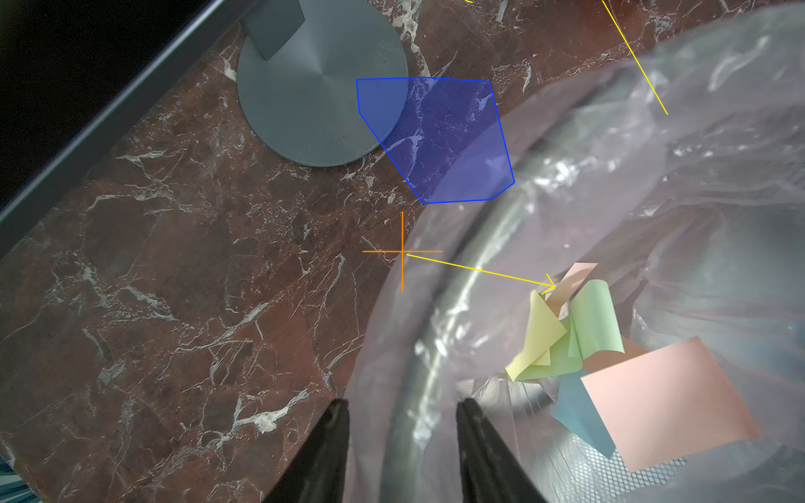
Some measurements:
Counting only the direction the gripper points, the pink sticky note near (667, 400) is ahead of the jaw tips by 0.052 m.
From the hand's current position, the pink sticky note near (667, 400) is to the right.
